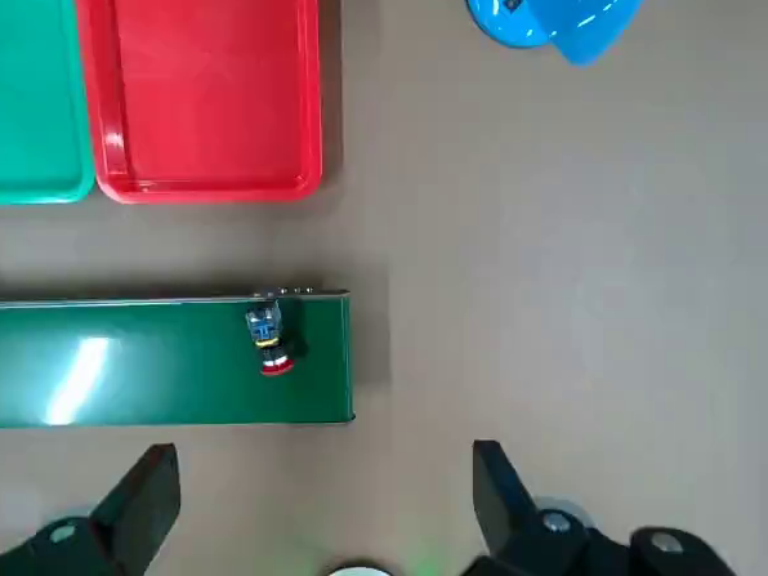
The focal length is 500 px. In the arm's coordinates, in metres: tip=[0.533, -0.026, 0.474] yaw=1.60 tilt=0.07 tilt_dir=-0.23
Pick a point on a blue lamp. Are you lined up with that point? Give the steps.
Blue lamp: pixel (575, 3)
Going straight down, the gripper lands at: (358, 244)
Gap right in the image ≈ 0.131 m
Gap up in the image ≈ 0.178 m
Image right, in the arm's axes = (cos(yaw), sin(yaw)) = (cos(1.60), sin(1.60)) = (-0.029, 1.000)
Image up, in the arm's axes = (-sin(yaw), cos(yaw)) = (-1.000, -0.029)
Move = gap right × image right + gap up × image up = 0.131 × (-0.029, 1.000) + 0.178 × (-1.000, -0.029) = (-0.182, 0.126) m
New position = tip + move = (0.533, -0.026) + (-0.182, 0.126) = (0.351, 0.100) m
Distance to move = √((-0.182)² + 0.126²) = 0.221 m
Lined up (within 0.02 m)? 0.221 ≥ 0.02, so no
